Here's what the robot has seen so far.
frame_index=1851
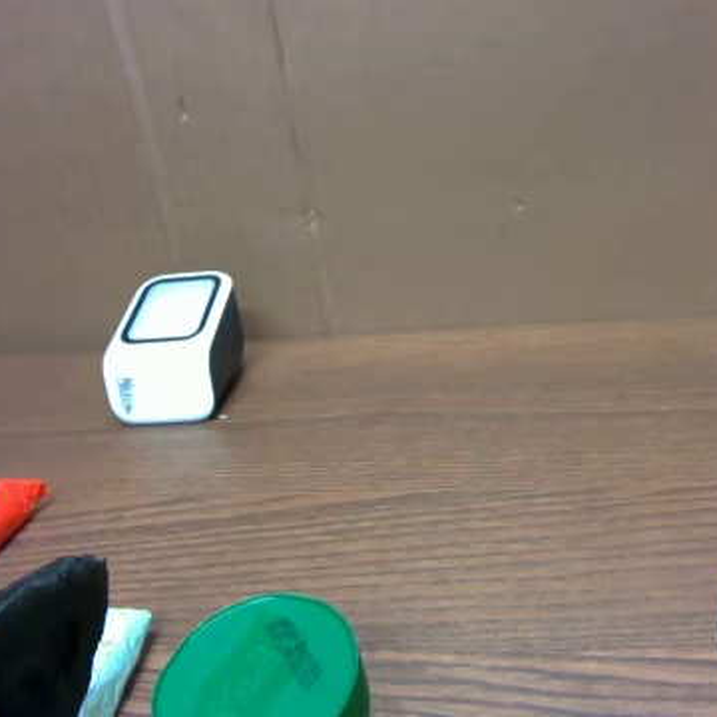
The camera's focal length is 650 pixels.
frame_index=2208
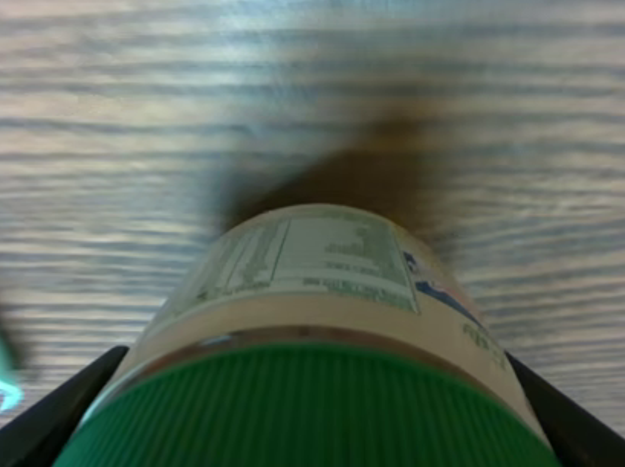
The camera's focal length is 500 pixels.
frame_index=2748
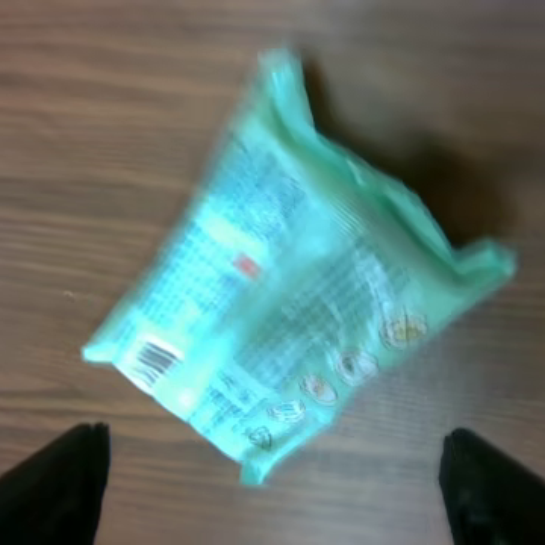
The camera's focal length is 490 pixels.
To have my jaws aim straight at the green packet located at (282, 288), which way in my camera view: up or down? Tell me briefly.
Up from the camera's view.
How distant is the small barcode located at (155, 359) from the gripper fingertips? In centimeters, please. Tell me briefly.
It's 7.0 cm.
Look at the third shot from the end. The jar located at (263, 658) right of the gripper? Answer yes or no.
No
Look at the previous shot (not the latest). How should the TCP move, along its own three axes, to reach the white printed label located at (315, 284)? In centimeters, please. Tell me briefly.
0.1 cm to the right, 2.8 cm up and 1.1 cm back.
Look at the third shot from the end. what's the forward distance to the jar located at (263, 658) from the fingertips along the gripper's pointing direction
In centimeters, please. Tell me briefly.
7.7 cm in the pointing direction.
